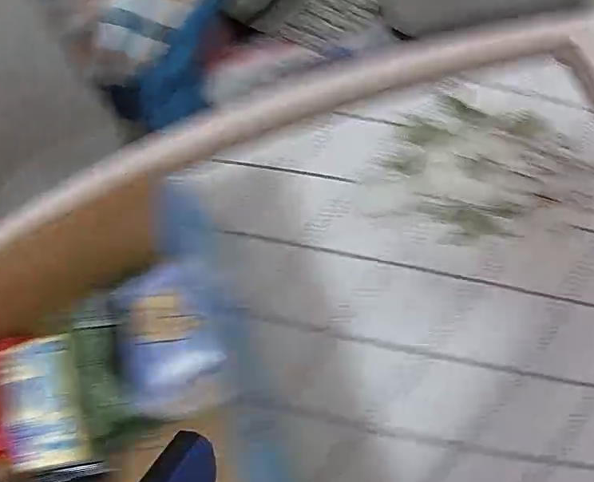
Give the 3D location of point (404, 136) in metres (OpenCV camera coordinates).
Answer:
(0.081, -0.082, 0.368)

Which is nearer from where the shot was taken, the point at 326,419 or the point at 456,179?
the point at 326,419

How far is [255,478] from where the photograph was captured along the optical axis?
0.685ft

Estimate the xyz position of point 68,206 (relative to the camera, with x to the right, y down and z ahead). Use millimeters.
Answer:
(-142, -24, 277)

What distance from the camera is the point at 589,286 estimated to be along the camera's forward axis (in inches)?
11.76

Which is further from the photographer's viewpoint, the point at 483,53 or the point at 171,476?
the point at 483,53

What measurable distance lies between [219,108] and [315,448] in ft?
2.509

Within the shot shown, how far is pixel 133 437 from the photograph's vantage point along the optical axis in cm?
31.0

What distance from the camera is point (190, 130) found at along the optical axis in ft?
1.346

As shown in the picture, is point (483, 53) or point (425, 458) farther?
point (483, 53)

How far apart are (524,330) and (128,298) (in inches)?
10.73

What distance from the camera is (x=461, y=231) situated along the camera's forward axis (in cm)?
33.2

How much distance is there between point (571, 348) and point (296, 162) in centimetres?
24.5

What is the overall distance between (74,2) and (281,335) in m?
0.761

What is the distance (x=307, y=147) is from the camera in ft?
1.252

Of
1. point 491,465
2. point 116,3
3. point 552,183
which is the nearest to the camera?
point 491,465

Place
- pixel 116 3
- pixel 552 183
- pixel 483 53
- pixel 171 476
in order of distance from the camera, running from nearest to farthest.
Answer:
pixel 171 476
pixel 552 183
pixel 483 53
pixel 116 3

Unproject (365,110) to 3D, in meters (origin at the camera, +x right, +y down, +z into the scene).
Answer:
(0.052, -0.105, 0.383)

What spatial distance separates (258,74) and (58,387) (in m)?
0.726

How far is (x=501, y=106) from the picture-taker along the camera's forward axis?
36.0 cm

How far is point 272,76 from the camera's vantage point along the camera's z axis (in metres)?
0.909

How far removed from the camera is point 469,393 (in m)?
0.294

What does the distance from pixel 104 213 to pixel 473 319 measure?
9.89 inches
